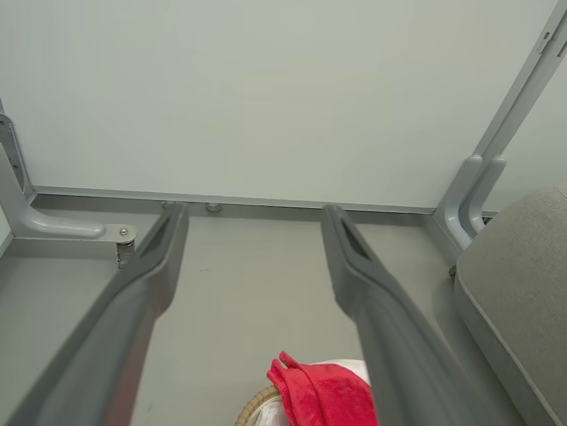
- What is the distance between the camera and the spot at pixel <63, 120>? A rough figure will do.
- The camera is 53 centimeters from the spot at pixel <63, 120>.
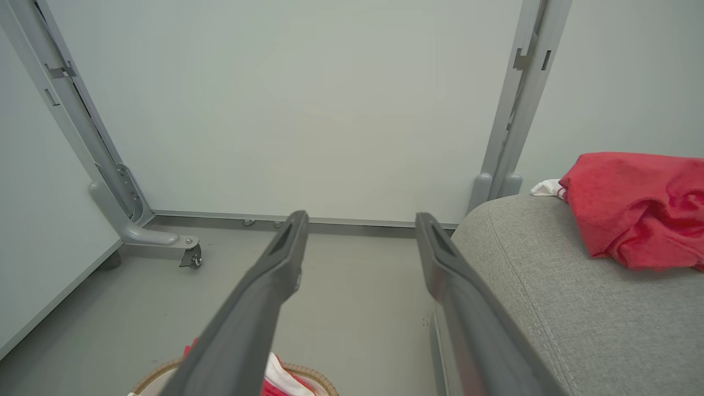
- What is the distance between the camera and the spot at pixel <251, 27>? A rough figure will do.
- The camera is 51 centimeters from the spot at pixel <251, 27>.
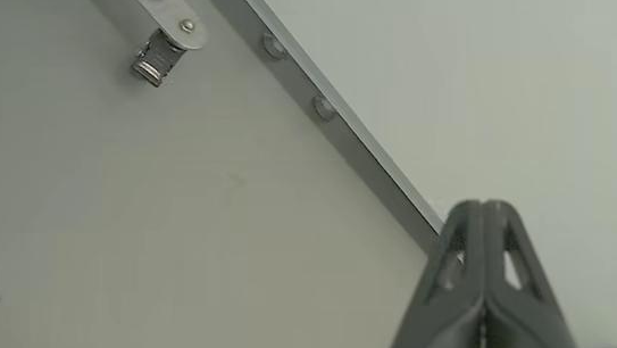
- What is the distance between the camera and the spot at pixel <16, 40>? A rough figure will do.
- The camera is 56 centimeters from the spot at pixel <16, 40>.
